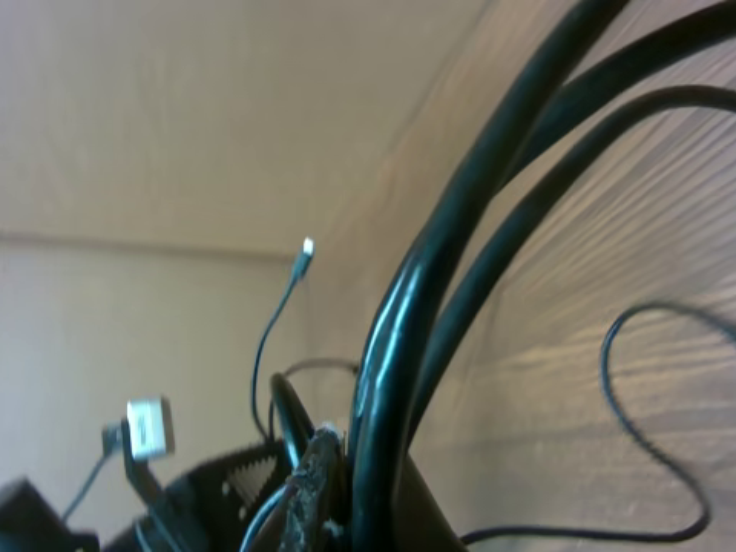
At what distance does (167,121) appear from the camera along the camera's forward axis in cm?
68.3

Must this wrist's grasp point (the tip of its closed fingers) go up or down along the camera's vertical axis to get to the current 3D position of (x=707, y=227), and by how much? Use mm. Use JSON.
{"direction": "up", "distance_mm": 65}

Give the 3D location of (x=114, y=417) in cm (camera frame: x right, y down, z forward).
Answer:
(-47.8, 26.7, 93.9)

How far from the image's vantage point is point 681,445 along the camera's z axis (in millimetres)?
323

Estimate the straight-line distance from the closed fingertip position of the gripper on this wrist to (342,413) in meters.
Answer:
0.844

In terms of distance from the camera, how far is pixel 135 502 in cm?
90.6

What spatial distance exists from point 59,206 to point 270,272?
45.0 cm

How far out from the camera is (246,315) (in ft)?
3.655

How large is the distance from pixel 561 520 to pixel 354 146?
0.570m

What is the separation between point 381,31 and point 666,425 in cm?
48.7

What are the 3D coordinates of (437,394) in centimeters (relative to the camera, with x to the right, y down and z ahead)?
(8.5, 14.5, 60.7)

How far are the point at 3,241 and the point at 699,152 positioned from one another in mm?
1123

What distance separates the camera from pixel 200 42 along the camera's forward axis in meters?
0.562

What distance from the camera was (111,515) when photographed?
0.888 metres

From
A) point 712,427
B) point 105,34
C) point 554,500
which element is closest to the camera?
point 712,427

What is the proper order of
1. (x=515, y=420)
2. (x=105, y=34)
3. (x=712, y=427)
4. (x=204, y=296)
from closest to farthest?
(x=712, y=427)
(x=515, y=420)
(x=105, y=34)
(x=204, y=296)

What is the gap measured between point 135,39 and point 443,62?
35.9 cm

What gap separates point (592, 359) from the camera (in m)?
0.392

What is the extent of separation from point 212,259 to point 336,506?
111.3 cm

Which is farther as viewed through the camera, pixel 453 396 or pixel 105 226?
pixel 105 226

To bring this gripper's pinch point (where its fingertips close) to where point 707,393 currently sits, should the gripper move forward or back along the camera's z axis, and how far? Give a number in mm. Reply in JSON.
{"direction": "forward", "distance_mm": 213}

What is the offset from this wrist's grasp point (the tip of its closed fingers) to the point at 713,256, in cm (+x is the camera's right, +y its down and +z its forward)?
(21.5, -4.6, 21.1)

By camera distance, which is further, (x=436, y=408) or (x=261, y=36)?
(x=436, y=408)

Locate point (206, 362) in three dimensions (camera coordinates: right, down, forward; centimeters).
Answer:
(-33.8, 18.1, 104.3)

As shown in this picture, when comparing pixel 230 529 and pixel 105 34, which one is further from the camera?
pixel 105 34

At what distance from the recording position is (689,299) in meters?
0.321

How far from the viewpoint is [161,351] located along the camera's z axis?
3.323 ft
